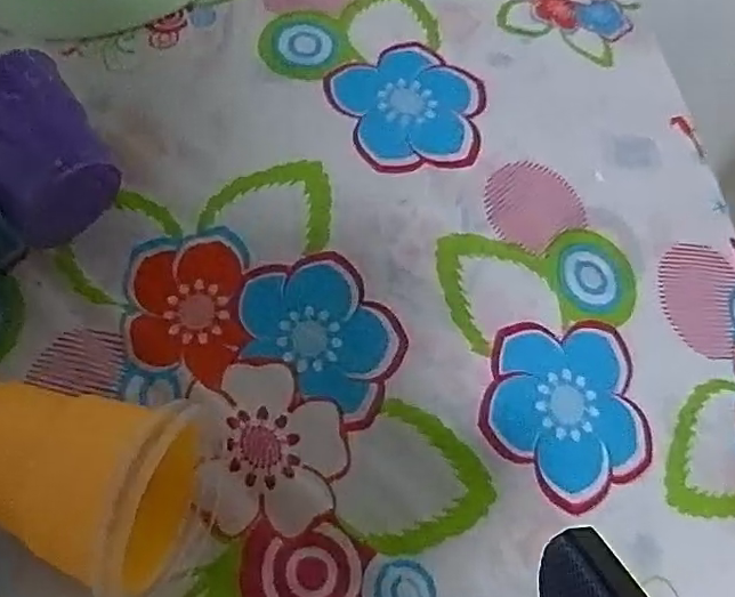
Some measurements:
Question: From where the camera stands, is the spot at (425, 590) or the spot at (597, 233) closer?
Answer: The spot at (425, 590).

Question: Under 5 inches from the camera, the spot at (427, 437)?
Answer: No.

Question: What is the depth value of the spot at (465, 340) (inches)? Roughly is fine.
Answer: Roughly 12 inches.

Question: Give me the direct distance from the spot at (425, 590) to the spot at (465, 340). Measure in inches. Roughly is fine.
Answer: Roughly 4 inches.

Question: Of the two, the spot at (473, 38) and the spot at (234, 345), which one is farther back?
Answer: The spot at (473, 38).

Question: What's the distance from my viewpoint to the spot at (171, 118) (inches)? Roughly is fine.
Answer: Roughly 13 inches.

